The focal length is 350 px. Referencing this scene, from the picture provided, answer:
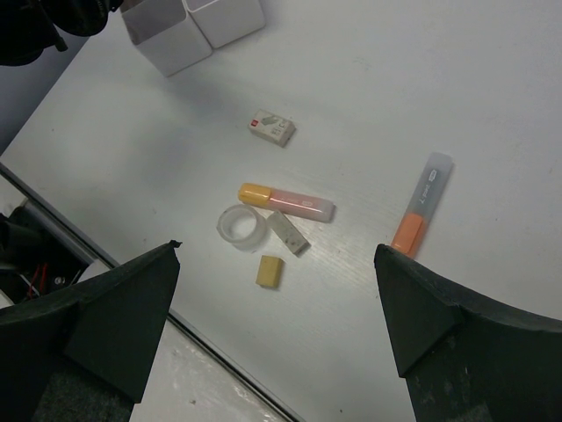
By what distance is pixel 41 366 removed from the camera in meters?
0.069

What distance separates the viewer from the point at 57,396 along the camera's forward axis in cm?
7.4

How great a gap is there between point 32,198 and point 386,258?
626 millimetres

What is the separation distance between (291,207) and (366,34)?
0.255 meters

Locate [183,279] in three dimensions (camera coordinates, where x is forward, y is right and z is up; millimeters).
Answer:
(419, -129, -86)

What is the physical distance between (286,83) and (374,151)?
16.3 centimetres

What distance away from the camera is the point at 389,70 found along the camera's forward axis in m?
0.419

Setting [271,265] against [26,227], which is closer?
[271,265]

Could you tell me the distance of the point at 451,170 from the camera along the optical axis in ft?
1.166

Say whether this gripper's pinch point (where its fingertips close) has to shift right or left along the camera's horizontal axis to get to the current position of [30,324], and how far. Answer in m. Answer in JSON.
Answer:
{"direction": "left", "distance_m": 0.045}

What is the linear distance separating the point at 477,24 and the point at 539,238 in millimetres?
261

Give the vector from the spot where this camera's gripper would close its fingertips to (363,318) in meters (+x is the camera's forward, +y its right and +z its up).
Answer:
(0.188, 0.080, -0.089)

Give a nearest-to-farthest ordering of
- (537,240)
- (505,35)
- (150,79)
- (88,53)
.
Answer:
(537,240) < (505,35) < (150,79) < (88,53)

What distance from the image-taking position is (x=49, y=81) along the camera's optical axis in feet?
2.215

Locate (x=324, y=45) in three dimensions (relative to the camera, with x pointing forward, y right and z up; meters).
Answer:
(0.466, 0.049, 0.222)

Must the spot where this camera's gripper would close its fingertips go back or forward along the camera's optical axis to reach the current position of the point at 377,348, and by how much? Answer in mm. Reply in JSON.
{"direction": "forward", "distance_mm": 176}

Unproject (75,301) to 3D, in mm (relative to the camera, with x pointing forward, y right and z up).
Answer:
(84, -53, -23)

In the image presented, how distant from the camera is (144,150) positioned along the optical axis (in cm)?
51.2

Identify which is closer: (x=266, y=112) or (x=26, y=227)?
(x=266, y=112)

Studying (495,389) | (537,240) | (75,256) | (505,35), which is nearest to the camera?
(495,389)

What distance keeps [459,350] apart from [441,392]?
17 millimetres

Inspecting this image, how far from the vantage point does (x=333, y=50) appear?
45.9 centimetres

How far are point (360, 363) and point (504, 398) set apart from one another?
286 millimetres

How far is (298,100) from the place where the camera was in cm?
44.9

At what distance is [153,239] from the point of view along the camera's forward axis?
0.453 meters

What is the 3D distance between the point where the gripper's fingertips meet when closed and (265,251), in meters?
0.248

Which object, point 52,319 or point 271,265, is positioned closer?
point 52,319
